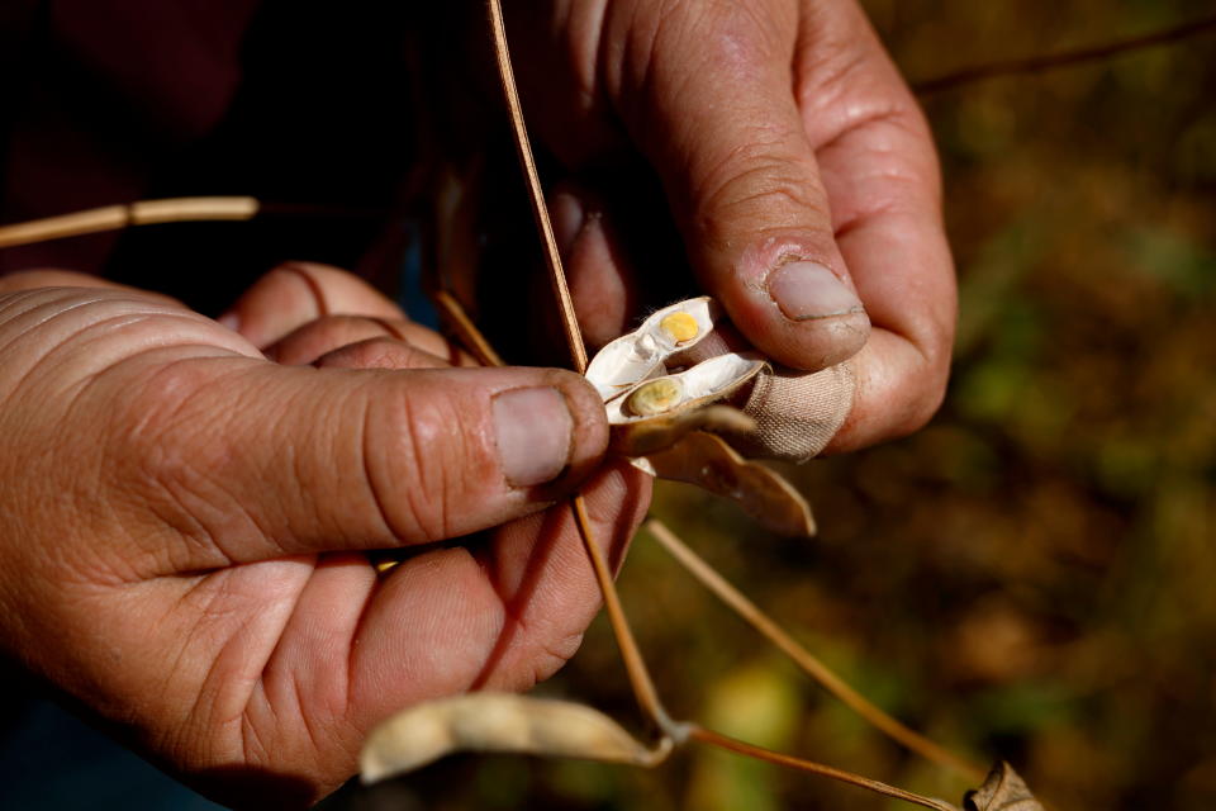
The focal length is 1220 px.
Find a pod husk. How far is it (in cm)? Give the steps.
Position in the image: (499, 733)
Opposite edges: (367, 738), (669, 740)
Size in pixels = √((669 − 367)² + (740 − 738)²) = 302 px
Real size ≈ 4.6 cm
Depth = focal length × real size ÷ size in pixels = 1220 × 4.6 ÷ 302 = 18.6 cm
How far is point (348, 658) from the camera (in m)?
0.253
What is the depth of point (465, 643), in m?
0.251
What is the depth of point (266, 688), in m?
0.251
